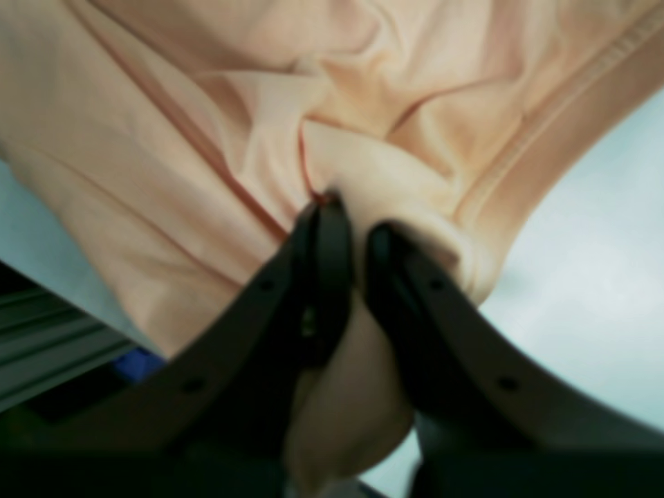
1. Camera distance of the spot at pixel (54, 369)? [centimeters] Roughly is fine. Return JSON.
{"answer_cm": 31}
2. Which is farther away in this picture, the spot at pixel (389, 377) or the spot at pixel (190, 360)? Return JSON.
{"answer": "spot at pixel (389, 377)"}
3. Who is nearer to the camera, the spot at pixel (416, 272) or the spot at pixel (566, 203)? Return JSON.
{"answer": "spot at pixel (416, 272)"}
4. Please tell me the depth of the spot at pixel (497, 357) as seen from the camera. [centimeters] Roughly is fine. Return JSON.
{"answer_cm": 6}
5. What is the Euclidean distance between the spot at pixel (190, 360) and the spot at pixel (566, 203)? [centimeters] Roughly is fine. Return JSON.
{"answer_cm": 17}
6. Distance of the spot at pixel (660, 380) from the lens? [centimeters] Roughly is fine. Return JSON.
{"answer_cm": 16}
